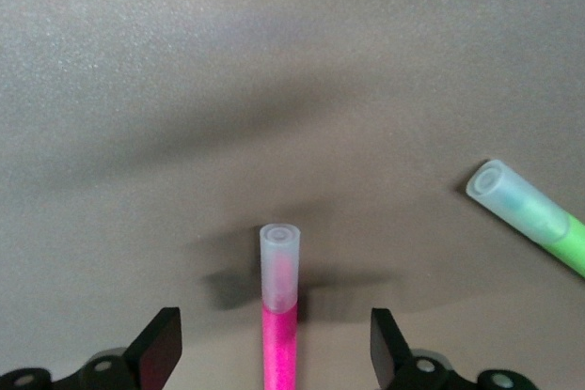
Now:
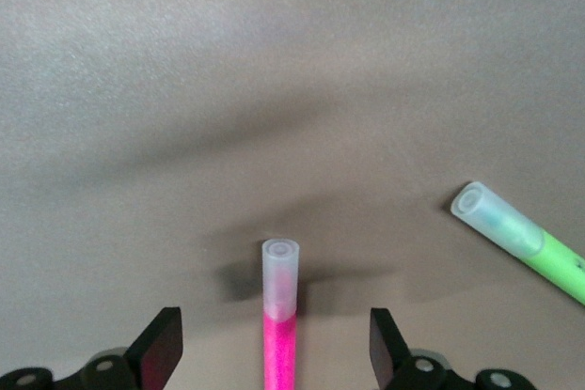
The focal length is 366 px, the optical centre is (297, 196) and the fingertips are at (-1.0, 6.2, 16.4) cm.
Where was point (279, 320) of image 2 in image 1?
[279, 311]
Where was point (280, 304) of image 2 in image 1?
[280, 294]
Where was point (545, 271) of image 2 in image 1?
[569, 258]
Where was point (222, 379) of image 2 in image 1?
[221, 381]
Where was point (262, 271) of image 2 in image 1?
[261, 261]
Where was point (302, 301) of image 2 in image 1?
[303, 305]
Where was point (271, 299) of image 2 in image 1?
[270, 289]
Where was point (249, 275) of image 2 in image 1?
[247, 279]
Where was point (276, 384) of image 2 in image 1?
[277, 378]
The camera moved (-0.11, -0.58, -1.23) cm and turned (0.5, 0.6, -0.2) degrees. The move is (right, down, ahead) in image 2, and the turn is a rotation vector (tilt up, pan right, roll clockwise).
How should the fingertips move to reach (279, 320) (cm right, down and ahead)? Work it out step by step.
In image 1: (279, 311)
Lens distortion: small
With the camera's turn undone = (279, 311) rotated by (-0.5, -0.6, 0.2) degrees = (275, 315)
Shift in y = 315 - 320 = -5 px, too small to triangulate
Estimated depth ≈ 16.6 cm
Right of the camera = (x - centre x) * depth / focal length = (279 - 297) * 16.6 / 366 = -0.8 cm
Down from the camera = (y - centre y) * depth / focal length = (320 - 196) * 16.6 / 366 = 5.6 cm
Offset = (right, down, depth) - fingertips = (-0.8, 5.6, 16.6) - (-1.0, 6.2, 16.4) = (0.2, -0.6, 0.2) cm
Is that point where the fingertips would close? yes
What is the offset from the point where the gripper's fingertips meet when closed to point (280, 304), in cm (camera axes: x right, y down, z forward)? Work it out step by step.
In image 1: (280, 294)
Lens distortion: small
With the camera's turn undone = (280, 294) rotated by (-0.5, -0.6, 0.2) degrees = (276, 297)
Shift in y = 297 - 304 = -7 px, too small to triangulate
Estimated depth ≈ 16.2 cm
Right of the camera = (x - centre x) * depth / focal length = (280 - 297) * 16.2 / 366 = -0.8 cm
Down from the camera = (y - centre y) * depth / focal length = (304 - 196) * 16.2 / 366 = 4.8 cm
Offset = (right, down, depth) - fingertips = (-0.8, 4.8, 16.2) - (-1.0, 6.2, 16.4) = (0.2, -1.4, -0.2) cm
Is that point where the fingertips would close? maybe
